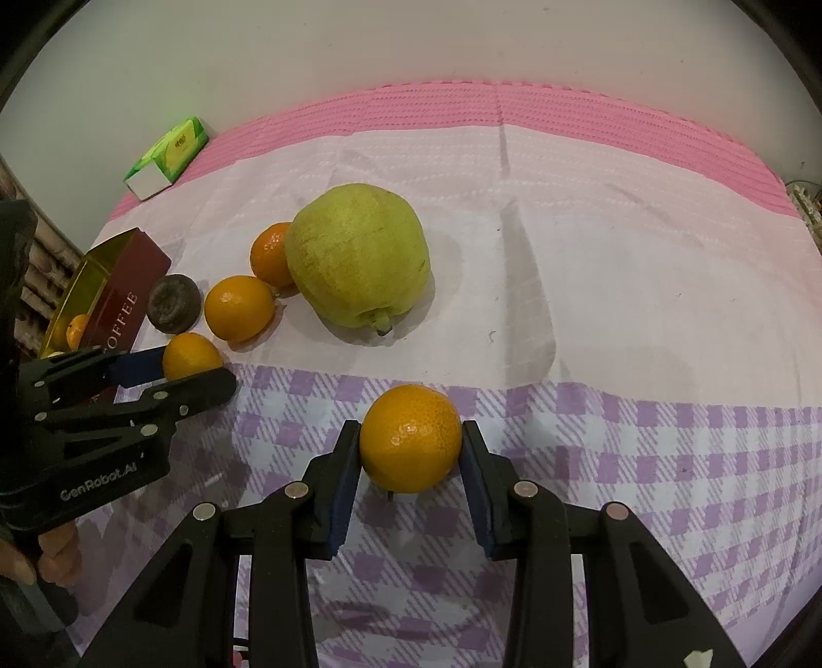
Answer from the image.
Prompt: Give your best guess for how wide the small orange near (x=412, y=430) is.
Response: 3.5 cm

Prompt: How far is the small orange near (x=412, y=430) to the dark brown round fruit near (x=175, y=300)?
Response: 18.2 cm

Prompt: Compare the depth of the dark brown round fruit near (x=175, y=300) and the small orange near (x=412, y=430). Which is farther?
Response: the dark brown round fruit

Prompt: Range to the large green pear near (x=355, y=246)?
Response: 11.4 cm

